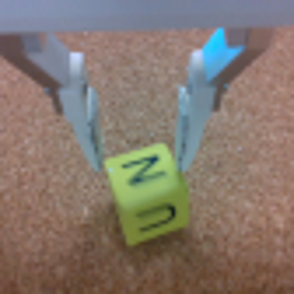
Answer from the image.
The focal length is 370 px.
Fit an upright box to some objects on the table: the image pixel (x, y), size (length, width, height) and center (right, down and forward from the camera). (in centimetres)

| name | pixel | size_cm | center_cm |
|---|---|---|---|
| yellow letter cube | [152, 194] | [3.6, 3.4, 4.1] | [0.0, 2.8, 19.8] |

